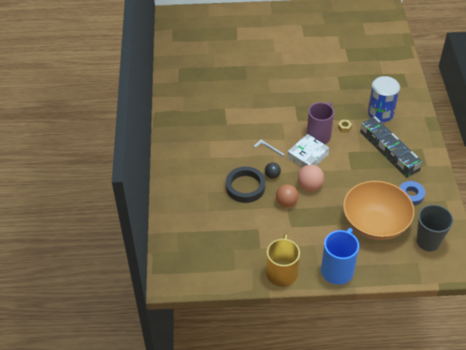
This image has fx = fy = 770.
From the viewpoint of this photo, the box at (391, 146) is 2.01 metres away.
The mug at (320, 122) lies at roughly 2.00 metres from the camera.
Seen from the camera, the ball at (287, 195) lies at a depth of 1.89 metres.
